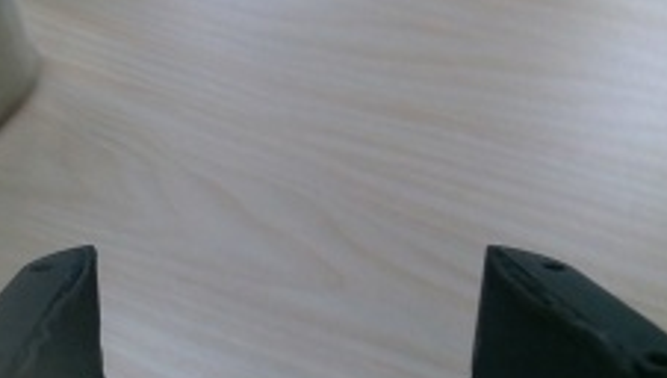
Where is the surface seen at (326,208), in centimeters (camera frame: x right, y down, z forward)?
(-0.3, 0.7, 22.5)

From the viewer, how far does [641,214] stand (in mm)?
233

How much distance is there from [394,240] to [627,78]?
0.415 ft

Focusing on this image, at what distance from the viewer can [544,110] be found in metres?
0.263

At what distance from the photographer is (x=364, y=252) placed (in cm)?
21.5

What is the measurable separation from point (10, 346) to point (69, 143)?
18.1cm

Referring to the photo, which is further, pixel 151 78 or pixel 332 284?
pixel 151 78

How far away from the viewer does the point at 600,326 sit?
77 mm

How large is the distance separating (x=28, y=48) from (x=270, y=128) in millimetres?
105

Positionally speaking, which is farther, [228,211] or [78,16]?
[78,16]

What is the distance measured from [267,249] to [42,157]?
0.307ft

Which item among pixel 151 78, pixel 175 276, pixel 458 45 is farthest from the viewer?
pixel 458 45

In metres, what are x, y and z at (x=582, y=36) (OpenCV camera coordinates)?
(0.102, -0.062, 0.293)

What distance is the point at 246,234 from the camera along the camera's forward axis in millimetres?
216

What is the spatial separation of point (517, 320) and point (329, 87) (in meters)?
0.186

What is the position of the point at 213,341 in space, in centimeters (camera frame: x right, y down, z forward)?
(-3.7, 4.7, 19.1)

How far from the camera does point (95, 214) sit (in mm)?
217

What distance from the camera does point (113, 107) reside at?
246 mm

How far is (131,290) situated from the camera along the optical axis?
0.200 meters

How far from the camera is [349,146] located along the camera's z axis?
0.243m

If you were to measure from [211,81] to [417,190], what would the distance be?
0.308ft

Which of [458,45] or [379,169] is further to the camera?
[458,45]

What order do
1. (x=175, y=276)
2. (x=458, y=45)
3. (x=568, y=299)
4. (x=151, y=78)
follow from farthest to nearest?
(x=458, y=45), (x=151, y=78), (x=175, y=276), (x=568, y=299)
